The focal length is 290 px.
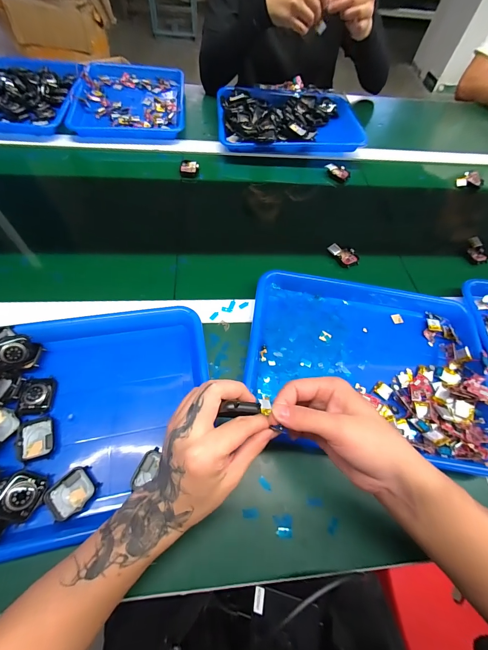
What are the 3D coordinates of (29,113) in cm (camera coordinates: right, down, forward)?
(-46.3, -45.8, 62.0)

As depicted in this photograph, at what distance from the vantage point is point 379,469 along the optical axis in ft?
0.739

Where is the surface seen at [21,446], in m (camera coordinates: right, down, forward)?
(-0.246, 0.134, 0.316)

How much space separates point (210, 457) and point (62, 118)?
740mm

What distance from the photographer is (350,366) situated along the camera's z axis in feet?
1.329

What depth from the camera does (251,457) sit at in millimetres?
251

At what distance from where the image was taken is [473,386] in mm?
376

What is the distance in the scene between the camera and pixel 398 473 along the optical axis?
0.742 ft

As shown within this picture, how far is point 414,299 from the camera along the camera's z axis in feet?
1.509

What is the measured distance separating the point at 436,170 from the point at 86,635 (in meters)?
1.388

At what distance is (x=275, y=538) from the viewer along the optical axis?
308 millimetres

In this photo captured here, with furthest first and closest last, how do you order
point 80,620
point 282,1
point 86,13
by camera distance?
point 86,13 > point 282,1 > point 80,620

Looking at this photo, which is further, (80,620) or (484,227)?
(484,227)

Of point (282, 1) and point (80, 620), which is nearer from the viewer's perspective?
point (80, 620)

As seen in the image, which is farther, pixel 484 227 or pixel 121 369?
pixel 484 227

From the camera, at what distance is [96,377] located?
366 mm

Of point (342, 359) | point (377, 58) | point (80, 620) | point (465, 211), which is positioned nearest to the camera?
point (80, 620)

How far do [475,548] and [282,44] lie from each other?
3.479 feet

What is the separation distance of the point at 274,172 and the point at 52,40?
4.854ft

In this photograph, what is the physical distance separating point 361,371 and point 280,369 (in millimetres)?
118

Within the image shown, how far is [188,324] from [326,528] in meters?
0.290

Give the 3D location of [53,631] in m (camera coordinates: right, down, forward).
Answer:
(-0.143, 0.231, 0.216)

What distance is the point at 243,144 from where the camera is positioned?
604 mm
